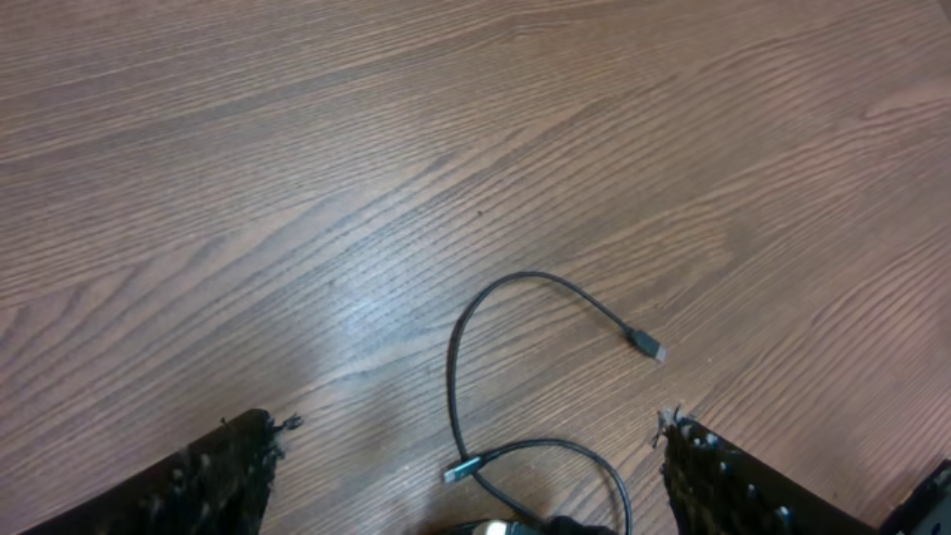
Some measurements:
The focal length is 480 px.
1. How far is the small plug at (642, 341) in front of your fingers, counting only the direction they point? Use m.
Roughly 0.274 meters.
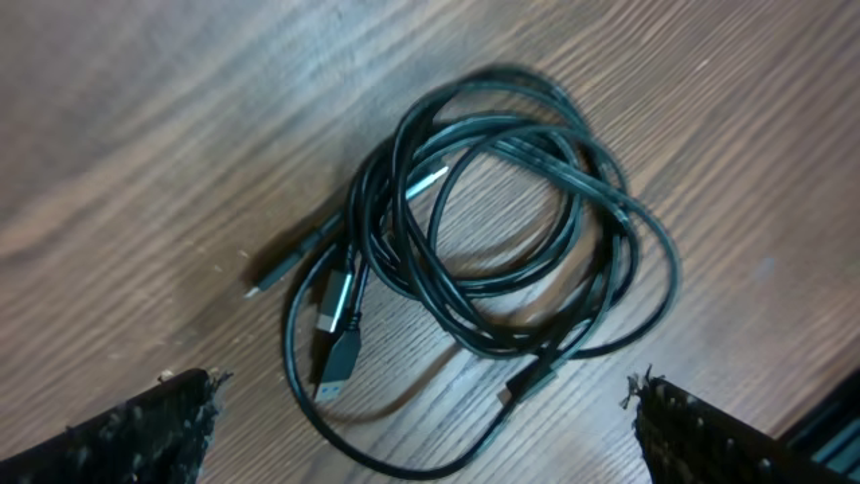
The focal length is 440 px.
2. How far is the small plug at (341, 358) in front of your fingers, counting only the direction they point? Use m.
Roughly 0.081 meters.
